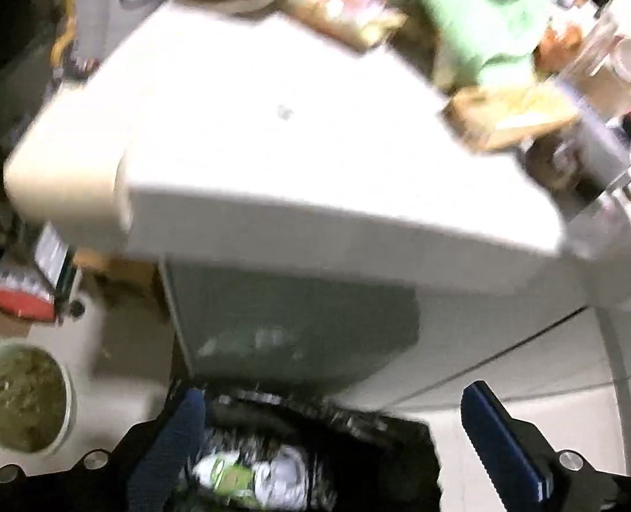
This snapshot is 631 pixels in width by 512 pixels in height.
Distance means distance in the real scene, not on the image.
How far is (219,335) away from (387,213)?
0.237 metres

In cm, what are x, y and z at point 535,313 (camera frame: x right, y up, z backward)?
(21.6, -5.2, -29.8)

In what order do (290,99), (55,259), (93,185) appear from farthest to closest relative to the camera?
(55,259), (290,99), (93,185)

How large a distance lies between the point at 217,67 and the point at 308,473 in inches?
30.18

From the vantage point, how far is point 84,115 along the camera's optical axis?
0.112 meters

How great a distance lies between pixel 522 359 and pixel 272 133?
500 mm

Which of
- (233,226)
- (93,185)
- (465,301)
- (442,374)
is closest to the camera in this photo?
(93,185)

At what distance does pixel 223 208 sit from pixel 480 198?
11.3 centimetres

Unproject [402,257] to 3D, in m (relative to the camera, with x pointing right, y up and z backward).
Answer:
(0.039, 0.000, -0.155)

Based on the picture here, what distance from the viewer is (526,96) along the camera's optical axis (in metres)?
0.166

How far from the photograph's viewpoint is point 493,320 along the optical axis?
0.306 meters

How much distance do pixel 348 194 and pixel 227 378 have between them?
1.309 feet

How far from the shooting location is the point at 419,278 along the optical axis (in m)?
0.170

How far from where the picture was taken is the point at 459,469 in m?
0.780

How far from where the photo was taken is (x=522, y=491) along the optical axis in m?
0.059

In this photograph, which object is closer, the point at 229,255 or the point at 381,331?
the point at 229,255

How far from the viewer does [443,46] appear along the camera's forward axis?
0.183 m

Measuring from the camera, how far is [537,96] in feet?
0.544

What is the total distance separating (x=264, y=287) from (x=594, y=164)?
0.804 ft

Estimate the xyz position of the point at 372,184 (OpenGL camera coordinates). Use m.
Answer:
(0.022, 0.028, -0.135)

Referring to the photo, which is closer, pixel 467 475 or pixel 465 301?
pixel 465 301

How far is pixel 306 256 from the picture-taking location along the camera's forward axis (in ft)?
0.500
